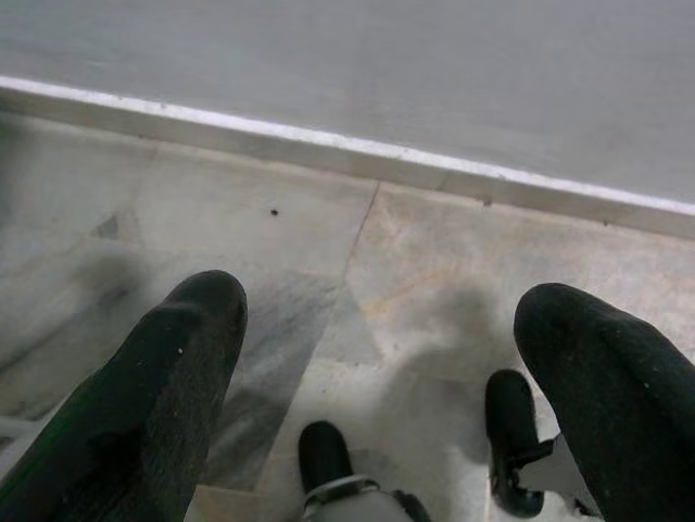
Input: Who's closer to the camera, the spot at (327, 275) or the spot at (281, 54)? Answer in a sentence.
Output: The nearer one is the spot at (281, 54).
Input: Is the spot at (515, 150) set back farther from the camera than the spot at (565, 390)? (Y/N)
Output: Y
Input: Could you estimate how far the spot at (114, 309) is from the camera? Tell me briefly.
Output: Close to 0.665 metres.
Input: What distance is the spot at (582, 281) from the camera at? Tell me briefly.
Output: 0.716 metres from the camera.
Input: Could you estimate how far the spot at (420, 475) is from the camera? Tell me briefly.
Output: Depth: 0.637 metres.
